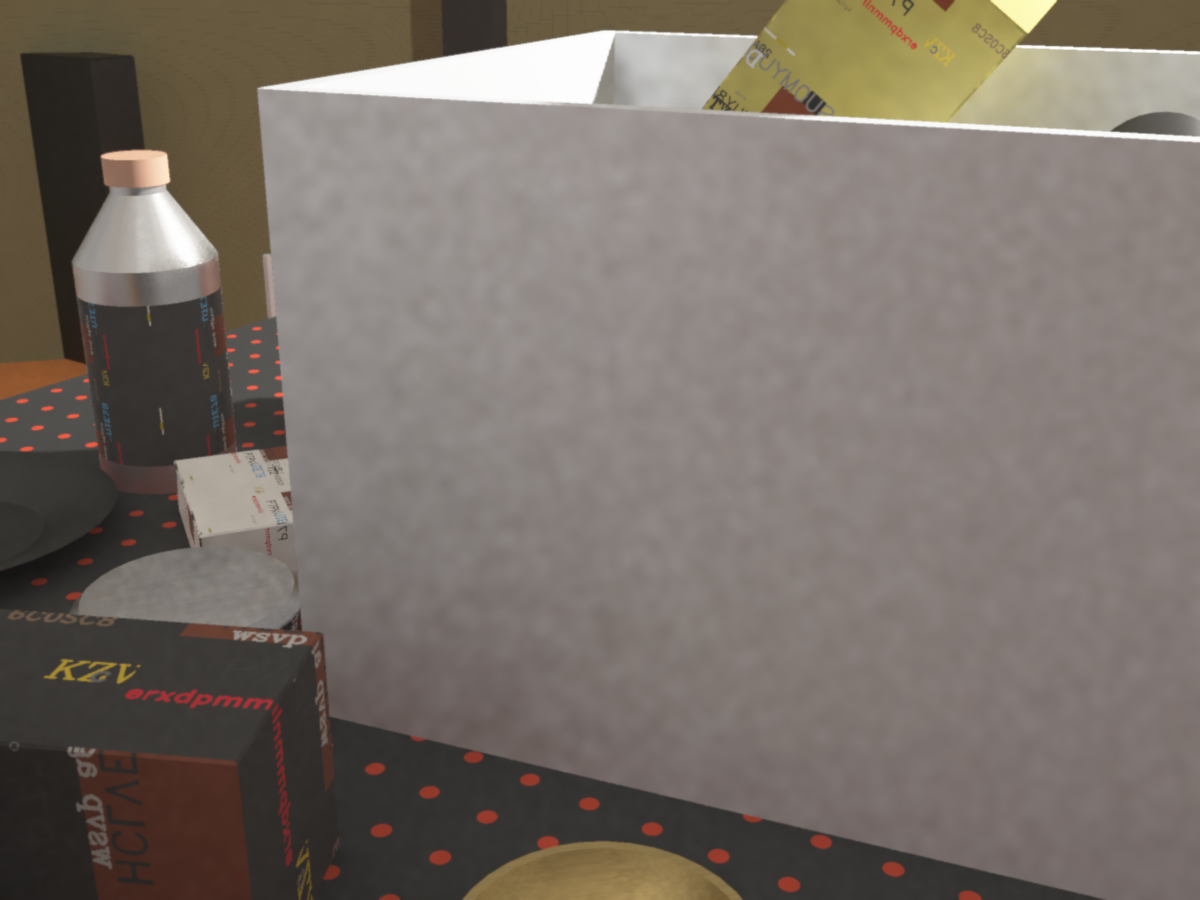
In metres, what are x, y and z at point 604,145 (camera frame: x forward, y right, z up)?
(0.363, 0.001, 0.085)

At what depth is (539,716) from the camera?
0.439m

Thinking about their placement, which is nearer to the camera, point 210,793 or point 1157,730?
point 210,793

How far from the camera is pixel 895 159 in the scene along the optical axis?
0.336 m

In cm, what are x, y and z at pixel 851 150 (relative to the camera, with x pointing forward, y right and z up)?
(33.9, 6.5, 7.8)

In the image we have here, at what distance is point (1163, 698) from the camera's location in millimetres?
359

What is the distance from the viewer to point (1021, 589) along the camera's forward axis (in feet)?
1.192

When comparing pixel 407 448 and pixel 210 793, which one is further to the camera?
pixel 407 448

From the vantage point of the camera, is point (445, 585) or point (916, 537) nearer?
point (916, 537)

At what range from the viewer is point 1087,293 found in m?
0.330

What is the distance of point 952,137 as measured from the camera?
12.96 inches

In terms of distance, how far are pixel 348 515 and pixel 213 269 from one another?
0.851 ft

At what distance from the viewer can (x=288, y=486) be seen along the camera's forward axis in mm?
600

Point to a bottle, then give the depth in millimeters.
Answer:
[152, 330], 629 millimeters

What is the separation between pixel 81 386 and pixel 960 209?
0.634m

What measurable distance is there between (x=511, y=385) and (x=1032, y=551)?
0.159 m

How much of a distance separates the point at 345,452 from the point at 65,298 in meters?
3.297

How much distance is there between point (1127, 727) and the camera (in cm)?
36.6
